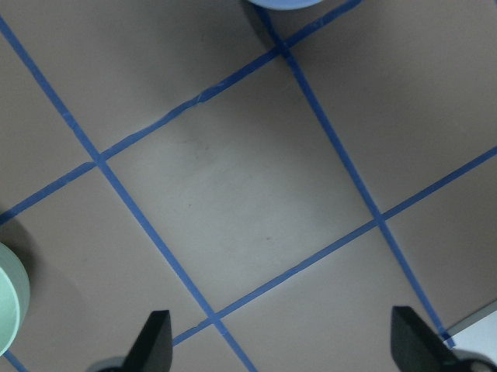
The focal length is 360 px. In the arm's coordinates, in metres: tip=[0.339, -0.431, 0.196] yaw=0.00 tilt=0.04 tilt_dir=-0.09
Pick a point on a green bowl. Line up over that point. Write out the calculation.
Green bowl: pixel (14, 283)
Spot straight below the gripper: (255, 218)
Gap right in the picture ≈ -0.237 m
Gap up in the picture ≈ -0.053 m
Picture right, in the arm's axes = (cos(yaw), sin(yaw)) = (cos(0.00), sin(0.00)) = (1.000, 0.000)
Picture up, in the arm's axes = (-sin(yaw), cos(yaw)) = (0.000, 1.000)
Move = gap right × picture right + gap up × picture up = -0.237 × (1.000, 0.000) + (-0.053) × (0.000, 1.000) = (-0.237, -0.053) m
New position = tip + move = (0.339, -0.431) + (-0.237, -0.053) = (0.102, -0.484) m
Length of the move = √((-0.237)² + (-0.053)²) = 0.243 m
Lined up to begin with (within 0.02 m)? 0.243 ≥ 0.02, so no
